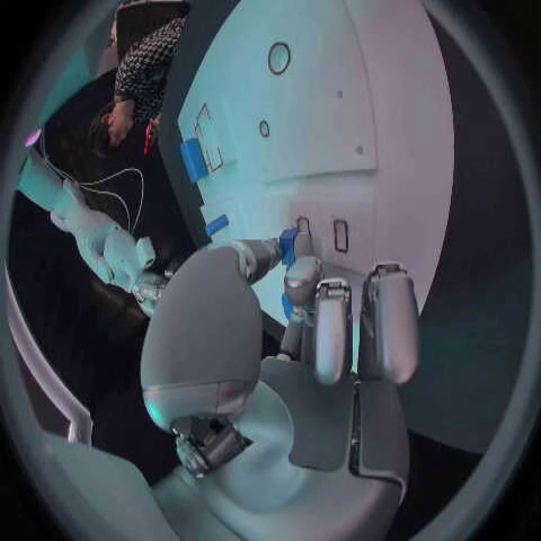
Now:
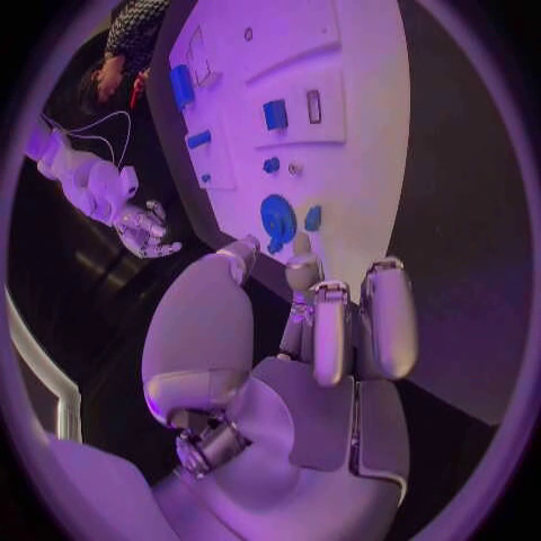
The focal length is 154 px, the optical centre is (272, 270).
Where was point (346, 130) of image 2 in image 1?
[373, 261]
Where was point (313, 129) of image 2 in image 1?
[339, 256]
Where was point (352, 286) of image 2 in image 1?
hidden
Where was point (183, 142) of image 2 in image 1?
[199, 211]
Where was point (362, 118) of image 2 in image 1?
[390, 254]
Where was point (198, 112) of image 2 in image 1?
[214, 191]
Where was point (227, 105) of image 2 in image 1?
[244, 198]
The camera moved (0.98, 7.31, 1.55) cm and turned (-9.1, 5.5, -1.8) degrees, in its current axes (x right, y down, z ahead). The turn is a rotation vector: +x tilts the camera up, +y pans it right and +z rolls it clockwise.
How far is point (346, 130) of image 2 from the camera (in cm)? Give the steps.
Match in image 1: (373, 261)
Lens distortion: too large to triangulate
Depth: about 9.9 cm
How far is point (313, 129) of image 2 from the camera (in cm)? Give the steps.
Match in image 1: (339, 256)
Lens distortion: too large to triangulate
Depth: about 11.2 cm
